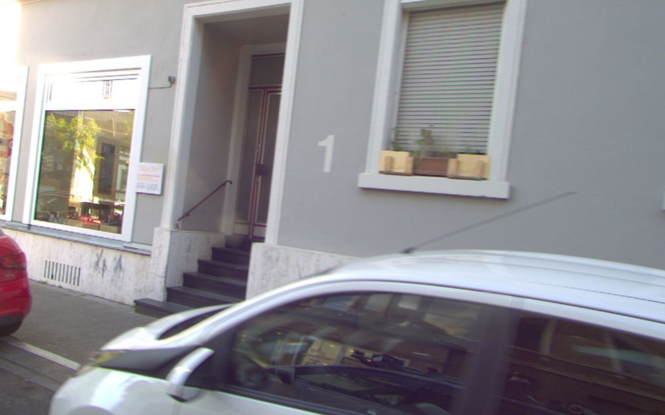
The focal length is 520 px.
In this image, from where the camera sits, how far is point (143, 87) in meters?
7.17

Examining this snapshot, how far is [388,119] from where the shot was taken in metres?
5.51

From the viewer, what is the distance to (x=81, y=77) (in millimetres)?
7798

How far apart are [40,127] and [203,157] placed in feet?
10.3

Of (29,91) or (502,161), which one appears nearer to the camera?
(502,161)

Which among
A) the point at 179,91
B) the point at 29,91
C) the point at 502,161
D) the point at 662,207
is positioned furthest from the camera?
the point at 29,91

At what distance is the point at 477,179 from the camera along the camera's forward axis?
500 centimetres

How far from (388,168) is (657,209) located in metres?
2.30

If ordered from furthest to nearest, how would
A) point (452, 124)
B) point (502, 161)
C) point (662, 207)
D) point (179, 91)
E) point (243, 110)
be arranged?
point (243, 110), point (179, 91), point (452, 124), point (502, 161), point (662, 207)

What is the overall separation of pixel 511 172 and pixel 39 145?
7156 millimetres

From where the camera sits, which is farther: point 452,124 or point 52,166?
point 52,166

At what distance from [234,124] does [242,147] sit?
1.13 feet

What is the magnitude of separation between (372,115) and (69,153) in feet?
19.1

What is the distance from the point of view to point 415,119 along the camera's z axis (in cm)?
550

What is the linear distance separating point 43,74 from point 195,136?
3.26 m

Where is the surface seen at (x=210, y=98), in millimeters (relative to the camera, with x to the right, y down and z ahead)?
(-1699, -1445, 7230)

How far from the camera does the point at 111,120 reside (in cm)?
1194

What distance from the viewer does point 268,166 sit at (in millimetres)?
7732

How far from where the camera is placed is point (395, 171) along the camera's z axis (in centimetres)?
542

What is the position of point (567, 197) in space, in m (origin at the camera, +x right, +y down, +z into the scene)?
(2.01, -0.08, 4.68)

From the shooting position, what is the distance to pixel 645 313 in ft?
4.70

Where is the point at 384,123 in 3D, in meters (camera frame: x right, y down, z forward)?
(0.53, -0.82, 5.49)

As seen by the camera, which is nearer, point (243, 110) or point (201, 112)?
point (201, 112)
